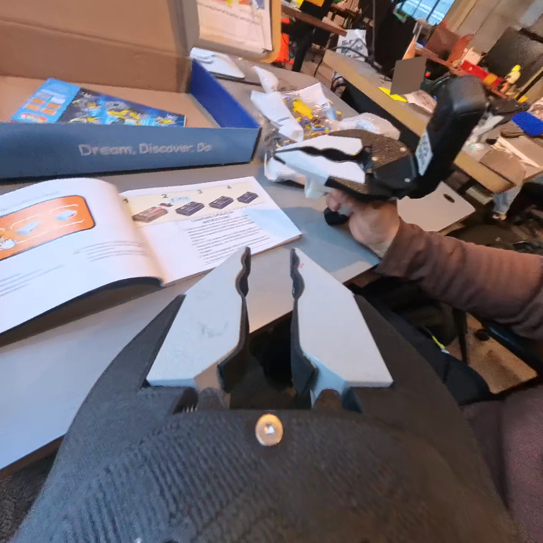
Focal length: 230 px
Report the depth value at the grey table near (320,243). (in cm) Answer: Approximately 33.2 centimeters.
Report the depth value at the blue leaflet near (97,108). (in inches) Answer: Its depth is about 12.9 inches.
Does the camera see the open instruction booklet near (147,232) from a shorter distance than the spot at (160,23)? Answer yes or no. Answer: yes
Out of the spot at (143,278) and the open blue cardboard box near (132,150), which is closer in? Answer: The spot at (143,278), by the look of it.
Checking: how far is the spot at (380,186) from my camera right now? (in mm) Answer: That's 252 millimeters.
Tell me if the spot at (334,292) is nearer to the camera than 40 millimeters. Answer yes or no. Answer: no
